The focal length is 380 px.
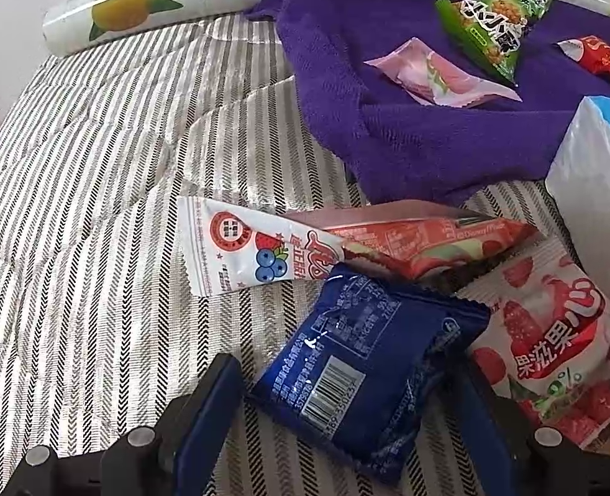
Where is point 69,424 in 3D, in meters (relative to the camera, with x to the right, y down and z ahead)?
(-0.090, 0.063, 0.111)

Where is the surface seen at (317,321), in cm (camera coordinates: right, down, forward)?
(0.4, 2.2, 11.5)

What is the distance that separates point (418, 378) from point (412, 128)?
8.6 centimetres

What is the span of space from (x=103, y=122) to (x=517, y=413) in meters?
0.25

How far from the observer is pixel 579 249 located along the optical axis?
136 mm

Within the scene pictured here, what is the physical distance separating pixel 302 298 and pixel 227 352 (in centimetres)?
3.3

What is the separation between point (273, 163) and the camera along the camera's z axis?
17.4 cm

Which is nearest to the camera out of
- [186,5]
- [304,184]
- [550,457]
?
[550,457]

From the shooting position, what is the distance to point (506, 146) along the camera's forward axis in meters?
0.14

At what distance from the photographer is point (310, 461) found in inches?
4.09

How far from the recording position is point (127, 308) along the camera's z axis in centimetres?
13.6

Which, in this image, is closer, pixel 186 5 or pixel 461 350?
pixel 461 350

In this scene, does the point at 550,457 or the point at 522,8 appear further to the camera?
the point at 522,8

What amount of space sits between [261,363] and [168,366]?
34 millimetres

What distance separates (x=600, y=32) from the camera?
0.24 metres

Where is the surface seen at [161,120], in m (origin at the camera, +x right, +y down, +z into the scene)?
(-0.083, -0.072, 0.200)

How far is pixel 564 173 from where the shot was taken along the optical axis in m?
0.14

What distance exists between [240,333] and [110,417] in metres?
0.06

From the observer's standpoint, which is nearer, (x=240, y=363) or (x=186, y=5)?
(x=240, y=363)

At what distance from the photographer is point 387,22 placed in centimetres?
24.3

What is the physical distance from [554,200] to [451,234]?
0.278 feet

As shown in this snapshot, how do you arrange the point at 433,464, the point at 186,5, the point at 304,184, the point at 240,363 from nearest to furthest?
the point at 433,464 < the point at 240,363 < the point at 304,184 < the point at 186,5

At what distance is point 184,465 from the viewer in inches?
2.74
